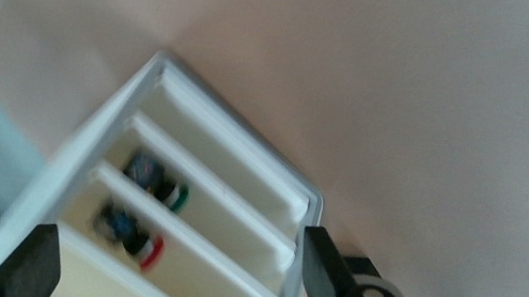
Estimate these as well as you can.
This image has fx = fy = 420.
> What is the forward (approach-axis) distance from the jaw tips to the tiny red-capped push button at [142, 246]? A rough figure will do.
Roughly 10 in
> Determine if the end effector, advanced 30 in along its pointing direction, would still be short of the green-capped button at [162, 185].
No
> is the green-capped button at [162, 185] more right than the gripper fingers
No
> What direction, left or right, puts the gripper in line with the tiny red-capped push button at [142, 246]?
Left
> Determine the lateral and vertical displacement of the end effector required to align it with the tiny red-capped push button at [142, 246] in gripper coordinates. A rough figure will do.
2 in left; 5 in down
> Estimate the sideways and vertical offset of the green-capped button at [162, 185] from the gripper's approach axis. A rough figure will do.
2 in left; 3 in down
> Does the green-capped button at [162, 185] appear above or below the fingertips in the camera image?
Above
